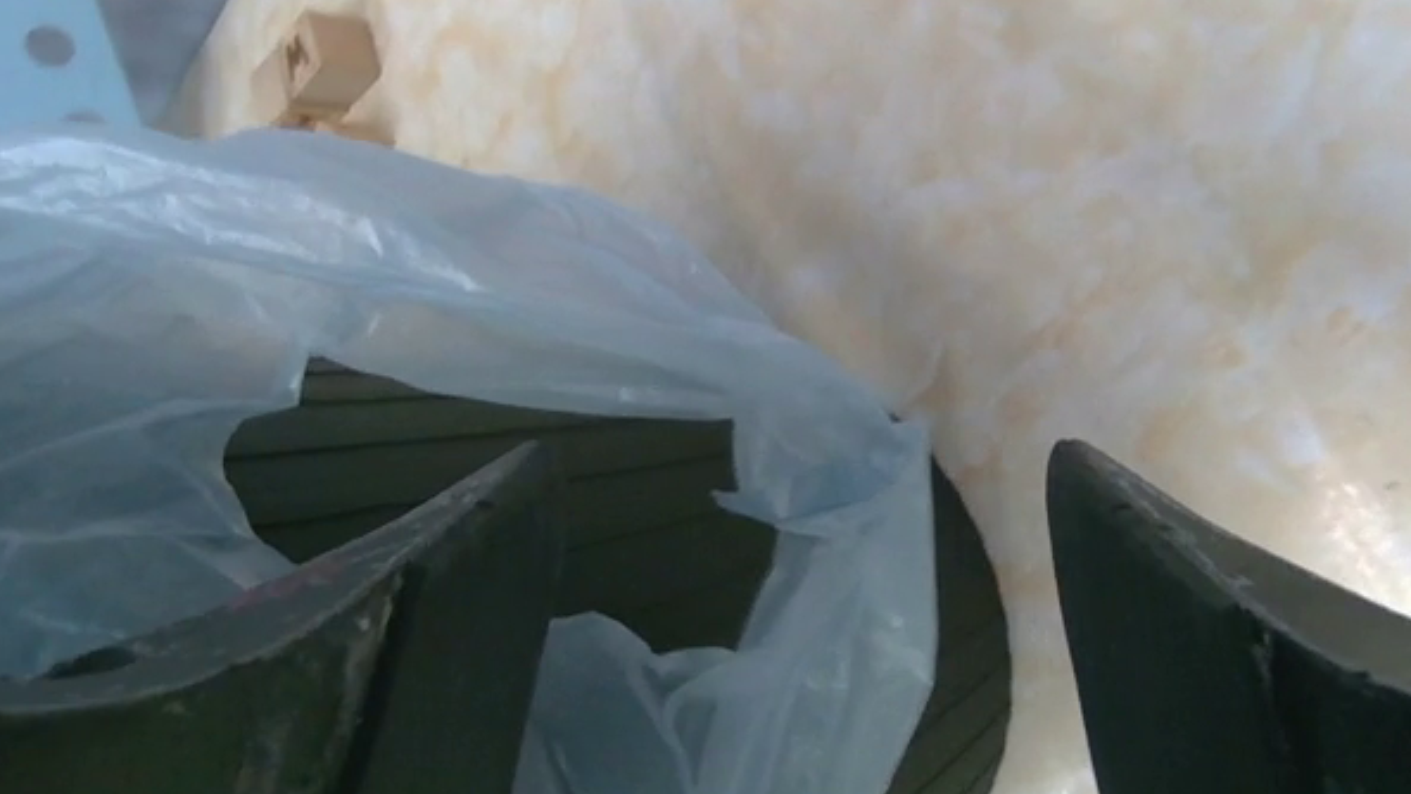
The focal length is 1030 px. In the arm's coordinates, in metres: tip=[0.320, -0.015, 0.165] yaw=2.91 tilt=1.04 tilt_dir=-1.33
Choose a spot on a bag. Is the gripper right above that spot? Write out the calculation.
Bag: pixel (93, 286)
Where the gripper would land: (1166, 398)
Gap right in the picture ≈ -0.097 m
Gap up in the picture ≈ 0.025 m
Picture right, in the arm's axes = (cos(yaw), sin(yaw)) = (cos(2.91), sin(2.91)) = (-0.973, 0.230)
Picture up, in the arm's axes = (-sin(yaw), cos(yaw)) = (-0.230, -0.973)
Move = gap right * picture right + gap up * picture up = -0.097 * (-0.973, 0.230) + 0.025 * (-0.230, -0.973) = (0.089, -0.047) m
Goal = tip + move = (0.320, -0.015) + (0.089, -0.047) = (0.409, -0.062) m
Distance to move = sqrt(0.089^2 + (-0.047)^2) = 0.101 m
Lined up (within 0.02 m)? 0.101 >= 0.02, so no
